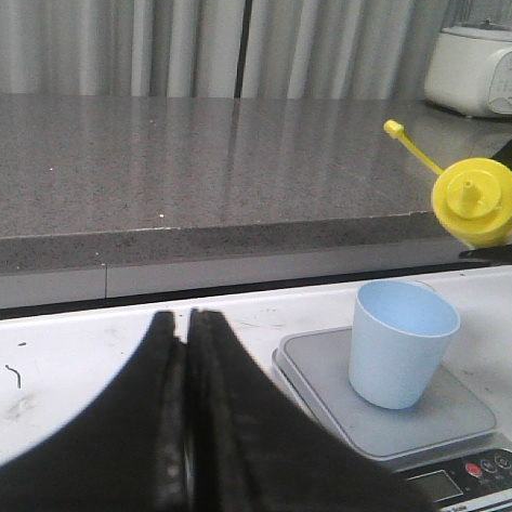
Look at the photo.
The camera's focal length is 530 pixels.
Input: To set a sponge in the same half of the image as the white blender-like appliance at x=483, y=67, should the robot put it in the right or left half?
Output: right
Input: Is it correct to say that the white blender-like appliance at x=483, y=67 sits nearer to the camera than the cup at x=408, y=339?
Output: no
